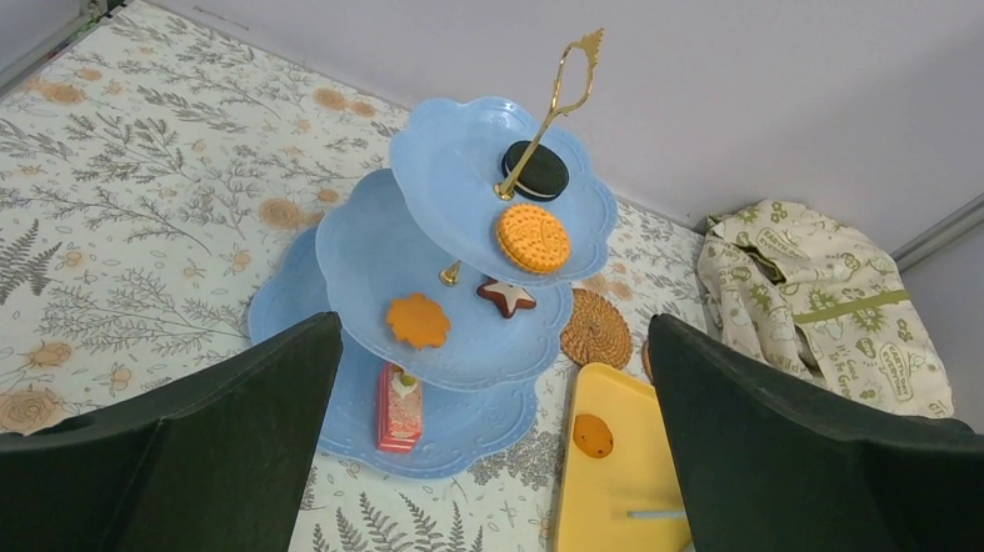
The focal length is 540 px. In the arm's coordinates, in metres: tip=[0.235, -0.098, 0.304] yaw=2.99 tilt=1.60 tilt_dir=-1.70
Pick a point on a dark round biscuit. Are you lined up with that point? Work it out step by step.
Dark round biscuit: at (543, 177)
Where the gripper would land if lowered straight down: below the picture
Error right in the picture ~ 0.069 m
Error up in the picture ~ 0.193 m
Picture right, in the arm's axes = (cos(yaw), sin(yaw)) = (cos(2.99), sin(2.99)) = (-0.989, 0.151)
Picture up, in the arm's axes = (-sin(yaw), cos(yaw)) = (-0.151, -0.989)
Move = error right * picture right + error up * picture up = 0.069 * (-0.989, 0.151) + 0.193 * (-0.151, -0.989) = (-0.097, -0.180) m
New position = tip + move = (0.235, -0.098) + (-0.097, -0.180) = (0.138, -0.278) m
Distance to move = sqrt((-0.097)**2 + (-0.180)**2) = 0.204 m
Lined up (within 0.02 m)? 0.204 >= 0.02, so no
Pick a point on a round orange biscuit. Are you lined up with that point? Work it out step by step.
Round orange biscuit: at (533, 236)
Where the gripper would land if lowered straight down: below the picture
Error right in the picture ~ 0.062 m
Error up in the picture ~ 0.139 m
Picture right, in the arm's axes = (cos(yaw), sin(yaw)) = (cos(2.99), sin(2.99)) = (-0.989, 0.151)
Picture up, in the arm's axes = (-sin(yaw), cos(yaw)) = (-0.151, -0.989)
Move = error right * picture right + error up * picture up = 0.062 * (-0.989, 0.151) + 0.139 * (-0.151, -0.989) = (-0.082, -0.128) m
New position = tip + move = (0.235, -0.098) + (-0.082, -0.128) = (0.153, -0.226) m
Distance to move = sqrt((-0.082)**2 + (-0.128)**2) = 0.152 m
Lined up (within 0.02 m)? 0.152 >= 0.02, so no
